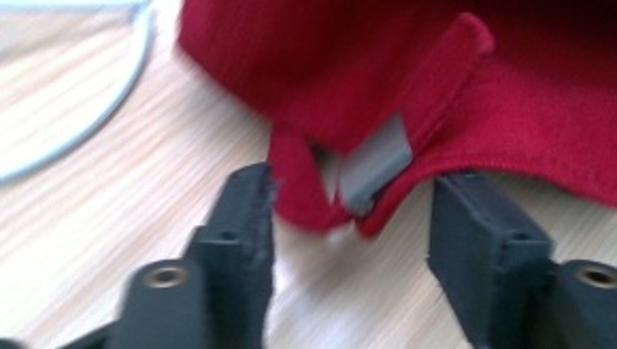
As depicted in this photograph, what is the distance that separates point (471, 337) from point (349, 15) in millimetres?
101

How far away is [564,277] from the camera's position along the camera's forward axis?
0.07m

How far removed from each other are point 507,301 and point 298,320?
2.91 inches

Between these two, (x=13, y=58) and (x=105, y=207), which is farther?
(x=13, y=58)

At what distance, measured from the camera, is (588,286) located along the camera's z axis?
6.4 centimetres

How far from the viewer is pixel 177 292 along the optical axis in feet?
0.21

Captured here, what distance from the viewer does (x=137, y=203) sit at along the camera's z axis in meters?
0.15

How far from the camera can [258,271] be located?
0.08 m

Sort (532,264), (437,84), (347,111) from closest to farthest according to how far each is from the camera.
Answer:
(532,264) < (437,84) < (347,111)

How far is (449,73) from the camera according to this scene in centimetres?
9.3

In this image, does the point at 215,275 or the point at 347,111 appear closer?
the point at 215,275

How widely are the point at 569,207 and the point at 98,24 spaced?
0.642 ft

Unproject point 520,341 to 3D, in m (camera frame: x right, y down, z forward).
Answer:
(0.035, 0.027, 0.076)

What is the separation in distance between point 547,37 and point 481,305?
106 mm

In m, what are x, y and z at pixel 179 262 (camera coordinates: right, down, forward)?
(-0.020, 0.014, 0.071)

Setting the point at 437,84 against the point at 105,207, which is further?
the point at 105,207

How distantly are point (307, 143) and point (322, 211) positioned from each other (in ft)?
0.09

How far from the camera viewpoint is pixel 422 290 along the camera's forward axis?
0.458ft

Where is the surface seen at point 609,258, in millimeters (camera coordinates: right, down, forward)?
(96, 27, 147)

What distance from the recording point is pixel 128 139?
0.17 metres

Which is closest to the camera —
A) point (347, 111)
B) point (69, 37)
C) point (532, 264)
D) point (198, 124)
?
point (532, 264)

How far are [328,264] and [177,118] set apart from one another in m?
0.08

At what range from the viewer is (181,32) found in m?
0.14
